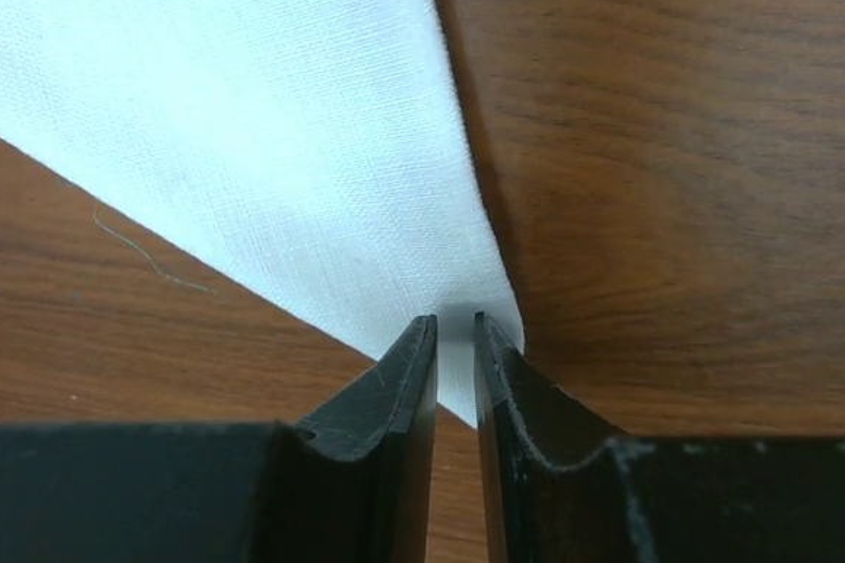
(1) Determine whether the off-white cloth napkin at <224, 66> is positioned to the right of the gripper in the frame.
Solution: Nope.
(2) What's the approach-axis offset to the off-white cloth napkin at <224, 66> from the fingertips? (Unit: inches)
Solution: 1.5 inches.
